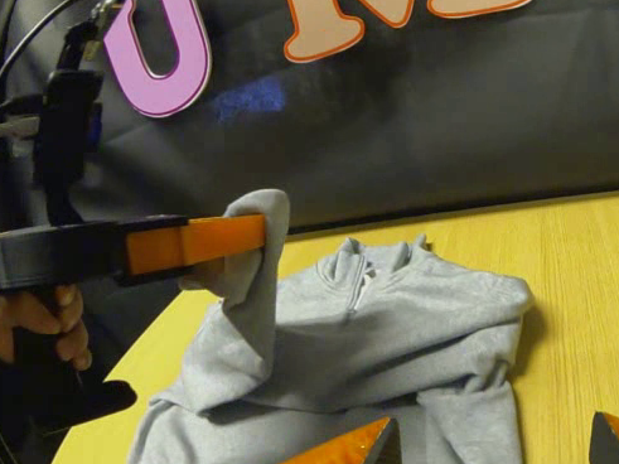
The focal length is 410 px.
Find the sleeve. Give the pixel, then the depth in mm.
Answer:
[241,319], 333 mm

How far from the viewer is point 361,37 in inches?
20.97

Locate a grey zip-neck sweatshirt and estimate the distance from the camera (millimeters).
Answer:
(425, 382), 301 millimeters

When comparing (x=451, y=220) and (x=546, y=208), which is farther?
(x=451, y=220)

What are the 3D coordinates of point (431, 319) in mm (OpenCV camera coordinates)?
(111, 93, 356)

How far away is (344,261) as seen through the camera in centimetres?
61.2

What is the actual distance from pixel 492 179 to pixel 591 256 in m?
0.227

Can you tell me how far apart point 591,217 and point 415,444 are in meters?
0.420

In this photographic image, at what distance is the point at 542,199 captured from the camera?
1.807ft

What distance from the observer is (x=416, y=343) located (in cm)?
34.1

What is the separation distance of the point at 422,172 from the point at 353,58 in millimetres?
231

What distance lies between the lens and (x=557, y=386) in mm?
262

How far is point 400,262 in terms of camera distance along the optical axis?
0.535 meters

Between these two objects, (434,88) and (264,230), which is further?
(434,88)

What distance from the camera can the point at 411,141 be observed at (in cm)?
59.3

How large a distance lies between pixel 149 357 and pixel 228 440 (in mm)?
351

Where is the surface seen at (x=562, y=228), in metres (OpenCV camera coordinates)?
(0.332, -0.008, 0.460)

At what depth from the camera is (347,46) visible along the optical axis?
21.60 inches
